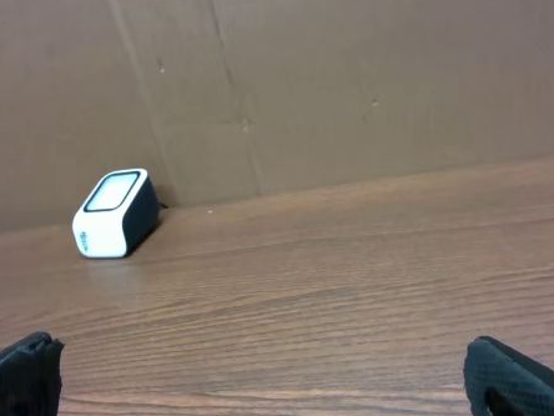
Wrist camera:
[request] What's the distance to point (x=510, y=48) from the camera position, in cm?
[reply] Roughly 50.5 centimeters
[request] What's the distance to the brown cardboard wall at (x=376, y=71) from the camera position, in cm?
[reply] Roughly 54.5 centimeters
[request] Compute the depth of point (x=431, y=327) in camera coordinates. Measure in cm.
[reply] Roughly 33.2 centimeters
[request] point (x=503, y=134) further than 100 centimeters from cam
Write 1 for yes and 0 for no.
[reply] 0
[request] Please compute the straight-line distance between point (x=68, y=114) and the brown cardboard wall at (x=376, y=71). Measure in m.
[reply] Roughly 0.488 meters
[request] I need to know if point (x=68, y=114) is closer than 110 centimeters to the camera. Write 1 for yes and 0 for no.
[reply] 1
